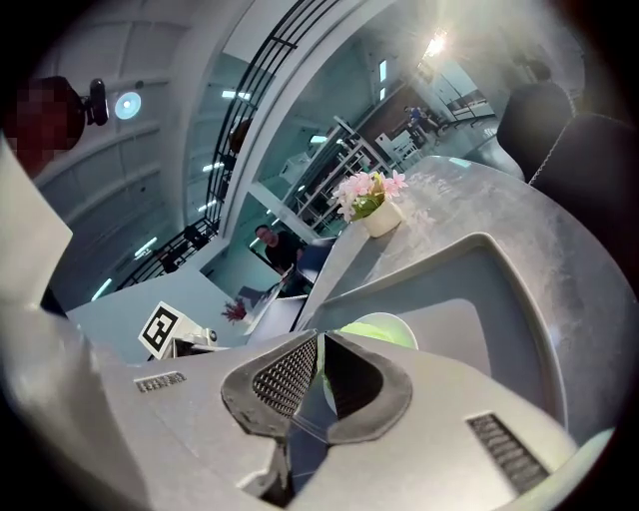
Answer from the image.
Input: is the spot at pixel [406, 236] behind the spot at pixel [191, 289] depth-wise
True or false?
Output: False
Input: the camera and the spot at pixel [380, 130] less than 20 feet apart? True or false?
Output: True
Input: How far is the spot at pixel [343, 138] from me, looking through this camera (feet)?
Output: Roughly 6.8 feet.
Input: What's the depth to the spot at pixel [324, 195] (feet)?
Output: I'd estimate 9.3 feet.
